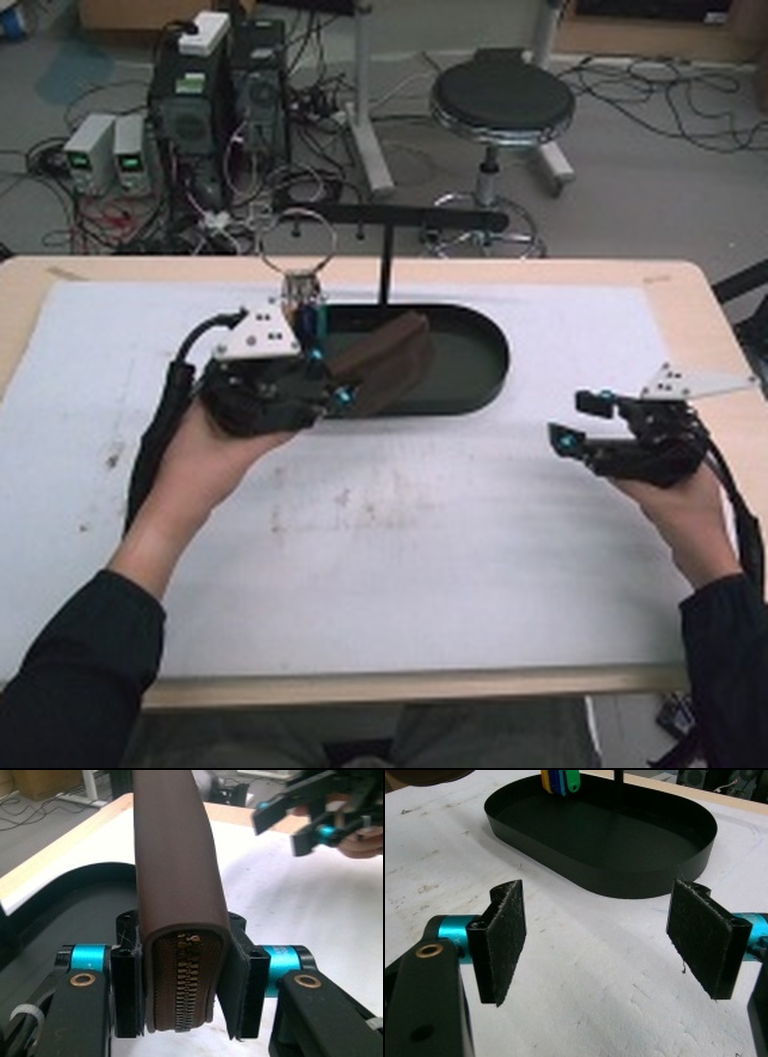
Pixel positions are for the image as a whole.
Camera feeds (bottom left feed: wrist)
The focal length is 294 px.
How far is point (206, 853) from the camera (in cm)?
9.3
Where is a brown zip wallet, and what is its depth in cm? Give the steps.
Pixel: (177, 891)
Opposite edges: (139, 902), (223, 895)
Apparent size = sqrt((223 - 139)**2 + (902 - 895)**2) = 84 px
Actual size ~ 2.5 cm
Distance from the camera = focal length * actual size / apparent size = 294 * 2.5 / 84 = 8.8 cm
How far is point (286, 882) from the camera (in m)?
0.36
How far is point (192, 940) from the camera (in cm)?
8.5
